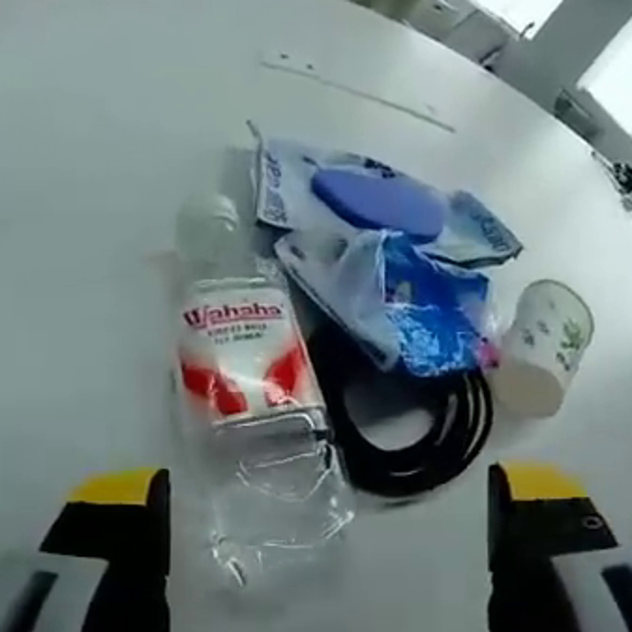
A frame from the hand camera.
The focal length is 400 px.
> Hey, how wide's the red-and-white label seen at (244, 357)?
1.8 inches
> What's the camera's distance to the paper cup seen at (548, 338)?
8.9 inches
> How far does the camera sit from the red-and-white label seen at (244, 357)?
5.2 inches
